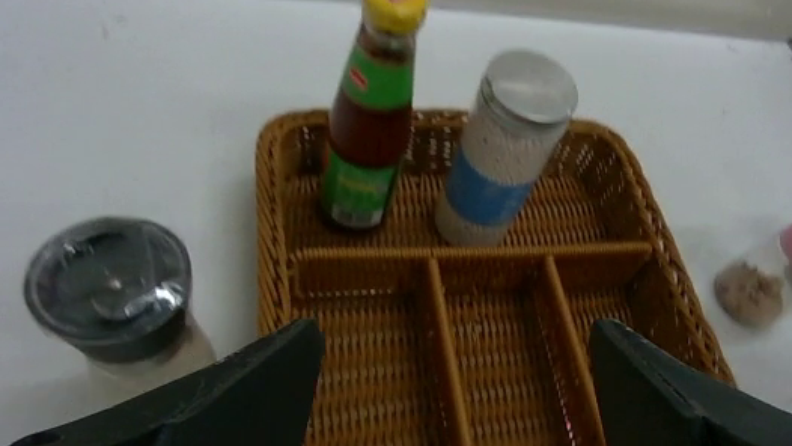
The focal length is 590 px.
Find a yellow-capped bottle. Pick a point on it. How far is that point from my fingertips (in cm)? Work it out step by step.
Where the fingertips would meet: pixel (452, 333), depth ≈ 14.9 cm
Yellow-capped bottle: pixel (369, 137), depth ≈ 34.8 cm
Ahead = object depth - fingertip depth = 34.8 - 14.9 = 19.9 cm
Right of the fingertips ≈ -5.5 cm
Down from the fingertips ≈ -9.3 cm
Total distance = √(ahead² + right² + down²) = √(19.9² + (-5.5)² + (-9.3)²) = 22.6 cm
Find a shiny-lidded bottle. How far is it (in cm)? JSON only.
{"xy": [109, 282], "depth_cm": 24.6}
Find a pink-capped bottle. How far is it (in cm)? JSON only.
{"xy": [777, 273], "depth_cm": 45.5}
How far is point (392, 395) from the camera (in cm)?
37.8
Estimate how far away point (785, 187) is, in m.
0.617
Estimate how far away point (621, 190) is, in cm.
47.8
